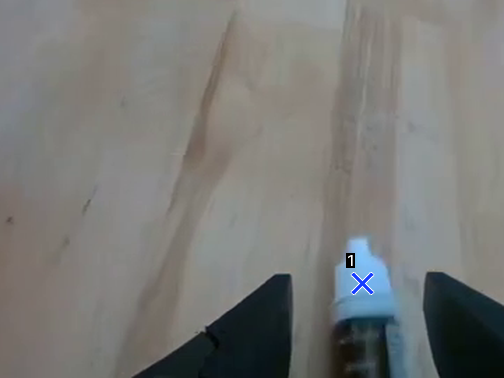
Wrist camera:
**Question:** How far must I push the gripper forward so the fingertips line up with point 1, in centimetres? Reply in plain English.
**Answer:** Roughly 0.7 centimetres ahead of the tips.

